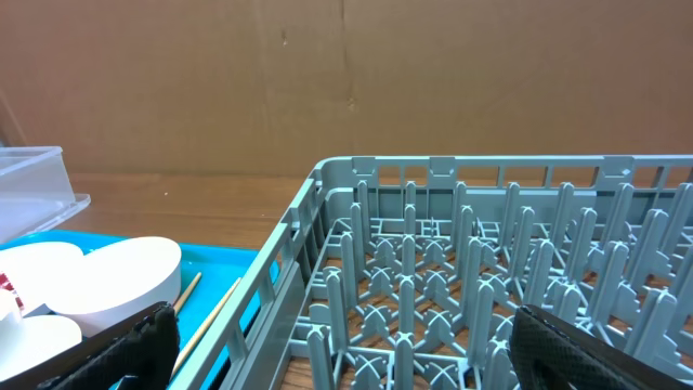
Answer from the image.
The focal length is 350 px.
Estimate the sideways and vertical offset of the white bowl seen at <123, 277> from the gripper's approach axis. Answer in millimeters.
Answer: 218 millimeters to the left, 147 millimeters down
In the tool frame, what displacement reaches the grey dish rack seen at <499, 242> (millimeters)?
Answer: 179 millimeters to the right, 148 millimeters down, 274 millimeters forward
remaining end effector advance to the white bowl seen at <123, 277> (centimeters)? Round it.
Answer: 20 centimeters
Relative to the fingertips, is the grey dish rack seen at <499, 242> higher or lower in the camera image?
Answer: higher
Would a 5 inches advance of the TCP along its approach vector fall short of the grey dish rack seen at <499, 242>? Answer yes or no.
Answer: yes
